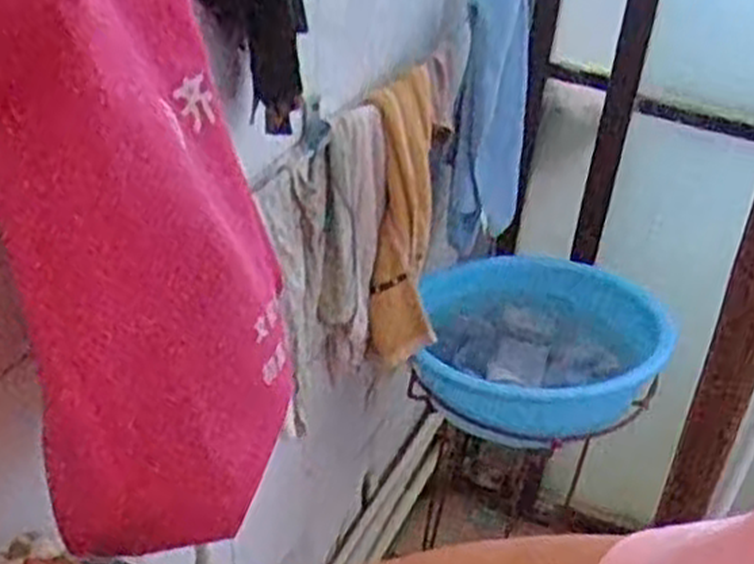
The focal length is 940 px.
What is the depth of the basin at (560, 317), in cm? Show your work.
Edges: (413, 359), (671, 357)
Physical size ≈ 34.6 cm
Size in pixels = sqrt((671 - 413)^2 + (359 - 357)^2) = 258 px
Depth = focal length * physical size / size in pixels = 940 * 34.6 / 258 = 126.1 cm
